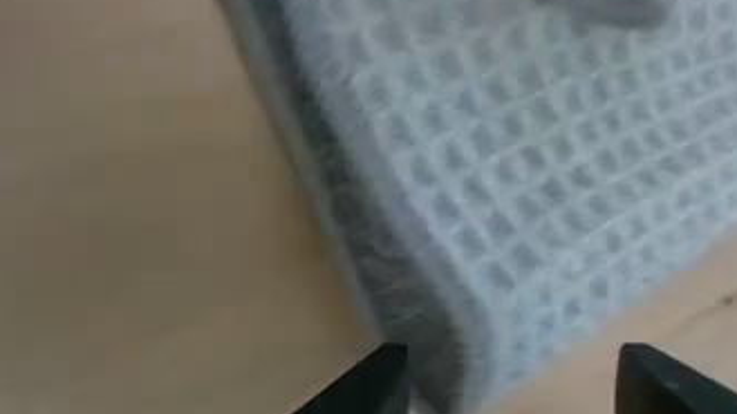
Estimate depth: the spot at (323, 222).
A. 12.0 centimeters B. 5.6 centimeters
A

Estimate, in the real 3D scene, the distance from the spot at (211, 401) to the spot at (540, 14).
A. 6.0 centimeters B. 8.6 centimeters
B

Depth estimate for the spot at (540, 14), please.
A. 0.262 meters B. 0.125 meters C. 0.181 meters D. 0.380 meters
B

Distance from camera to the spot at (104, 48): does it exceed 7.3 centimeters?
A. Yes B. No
A

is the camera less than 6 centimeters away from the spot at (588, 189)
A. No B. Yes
A

